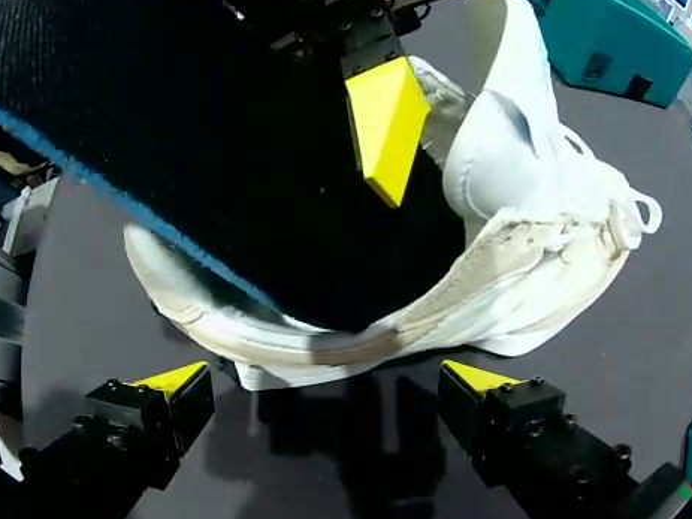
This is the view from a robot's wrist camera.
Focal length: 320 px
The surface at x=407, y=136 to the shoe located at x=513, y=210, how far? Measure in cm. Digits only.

3.7

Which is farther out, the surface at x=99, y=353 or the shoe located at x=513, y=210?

surface at x=99, y=353

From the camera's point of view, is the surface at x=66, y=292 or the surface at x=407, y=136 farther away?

surface at x=66, y=292

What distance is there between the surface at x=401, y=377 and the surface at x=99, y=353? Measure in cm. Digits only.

21.5

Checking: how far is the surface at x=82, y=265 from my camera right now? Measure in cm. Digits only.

20.5

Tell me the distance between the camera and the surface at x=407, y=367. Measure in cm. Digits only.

17.3

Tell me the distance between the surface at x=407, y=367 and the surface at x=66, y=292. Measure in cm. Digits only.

28.1

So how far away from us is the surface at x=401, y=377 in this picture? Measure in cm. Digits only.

17.1

